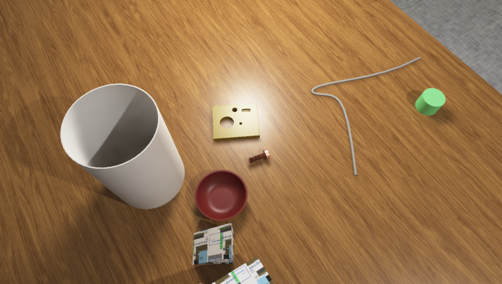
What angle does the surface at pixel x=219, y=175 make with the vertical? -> 32 deg.
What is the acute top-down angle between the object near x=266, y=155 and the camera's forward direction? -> 68 deg.
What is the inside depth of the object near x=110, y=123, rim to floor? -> 19 cm.
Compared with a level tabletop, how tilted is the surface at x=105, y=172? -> 90 deg.
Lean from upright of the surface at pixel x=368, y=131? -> 90 deg.
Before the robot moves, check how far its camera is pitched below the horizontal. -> 64 deg.
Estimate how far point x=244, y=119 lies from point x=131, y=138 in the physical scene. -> 21 cm.
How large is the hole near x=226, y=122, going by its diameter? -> 3 cm.
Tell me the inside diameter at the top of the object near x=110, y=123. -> 12 cm.
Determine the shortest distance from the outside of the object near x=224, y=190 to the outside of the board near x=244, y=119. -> 7 cm.
